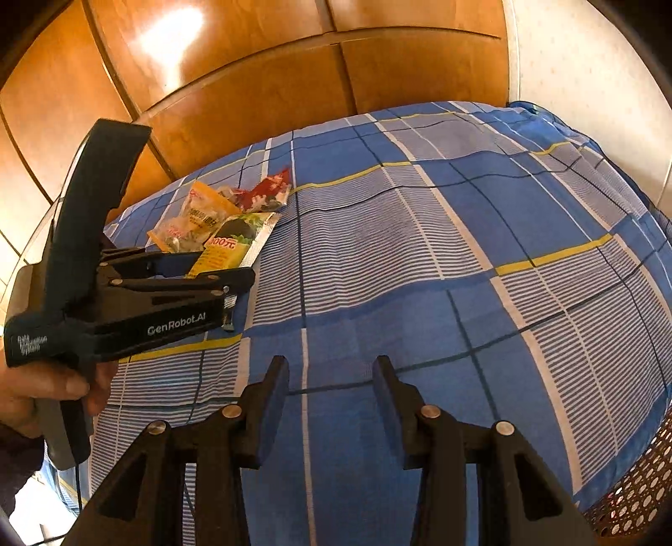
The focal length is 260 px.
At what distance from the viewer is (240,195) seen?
26.3 centimetres

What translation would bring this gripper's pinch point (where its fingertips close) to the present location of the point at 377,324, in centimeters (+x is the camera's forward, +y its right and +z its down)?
(2.1, 2.7, -1.8)

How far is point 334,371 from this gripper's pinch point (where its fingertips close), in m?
0.012

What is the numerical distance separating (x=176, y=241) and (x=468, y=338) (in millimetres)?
254

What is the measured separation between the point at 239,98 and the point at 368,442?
0.513m

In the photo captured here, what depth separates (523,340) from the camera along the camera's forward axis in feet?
0.388

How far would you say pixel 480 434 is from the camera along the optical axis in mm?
66

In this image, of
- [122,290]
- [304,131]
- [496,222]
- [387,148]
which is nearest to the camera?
[122,290]

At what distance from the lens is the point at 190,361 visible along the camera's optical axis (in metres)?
0.164

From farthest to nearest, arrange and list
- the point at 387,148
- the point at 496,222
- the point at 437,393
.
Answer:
the point at 387,148 → the point at 496,222 → the point at 437,393

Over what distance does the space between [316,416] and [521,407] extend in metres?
0.110

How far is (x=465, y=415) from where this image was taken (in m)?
0.106

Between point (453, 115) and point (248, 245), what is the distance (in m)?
0.380

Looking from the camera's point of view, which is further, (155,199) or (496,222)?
(155,199)

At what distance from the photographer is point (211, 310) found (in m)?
0.120

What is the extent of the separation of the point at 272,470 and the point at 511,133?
1.542 ft

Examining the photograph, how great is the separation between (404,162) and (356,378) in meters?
0.229

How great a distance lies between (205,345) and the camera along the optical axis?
0.559ft

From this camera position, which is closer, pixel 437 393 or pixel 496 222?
pixel 437 393

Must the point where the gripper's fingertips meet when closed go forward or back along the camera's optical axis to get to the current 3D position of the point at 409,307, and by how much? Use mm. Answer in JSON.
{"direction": "forward", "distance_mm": 22}

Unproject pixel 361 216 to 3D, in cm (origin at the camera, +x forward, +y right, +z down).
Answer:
(20.9, 2.6, -6.4)

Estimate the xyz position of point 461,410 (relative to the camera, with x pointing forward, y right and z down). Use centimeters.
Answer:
(10.8, 6.6, 5.9)

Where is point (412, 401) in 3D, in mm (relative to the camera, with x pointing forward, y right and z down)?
(82, 29, 38)

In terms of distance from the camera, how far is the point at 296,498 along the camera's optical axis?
98 mm

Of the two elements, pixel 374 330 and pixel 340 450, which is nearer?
pixel 340 450

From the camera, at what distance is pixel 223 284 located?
6.13 inches

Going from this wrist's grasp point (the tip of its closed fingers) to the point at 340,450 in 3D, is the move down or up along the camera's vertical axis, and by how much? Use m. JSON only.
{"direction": "down", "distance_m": 0.041}
